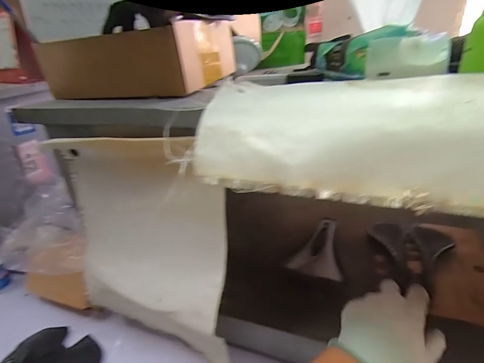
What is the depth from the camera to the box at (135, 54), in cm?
43.4
